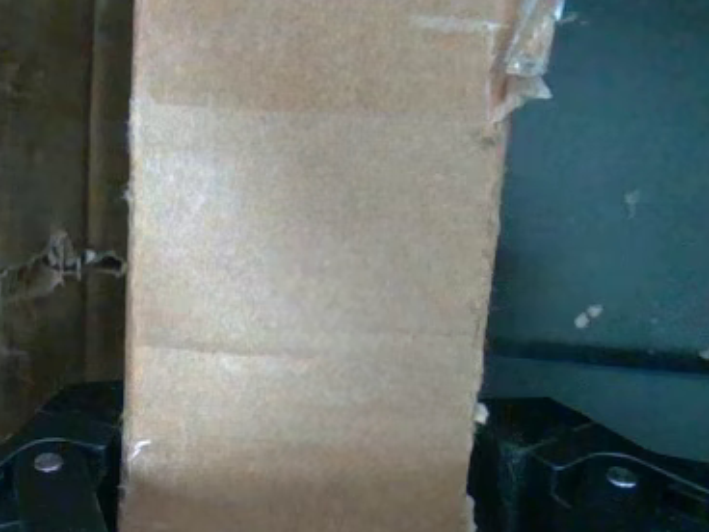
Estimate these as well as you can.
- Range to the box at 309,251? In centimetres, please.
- 12.1 cm
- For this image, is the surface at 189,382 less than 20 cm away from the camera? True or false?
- true
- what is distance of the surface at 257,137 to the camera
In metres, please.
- 0.118 m
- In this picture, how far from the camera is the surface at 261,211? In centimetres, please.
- 11.9 cm
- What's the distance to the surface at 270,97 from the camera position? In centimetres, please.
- 11.8 cm
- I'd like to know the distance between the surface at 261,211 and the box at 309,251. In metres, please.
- 0.009 m
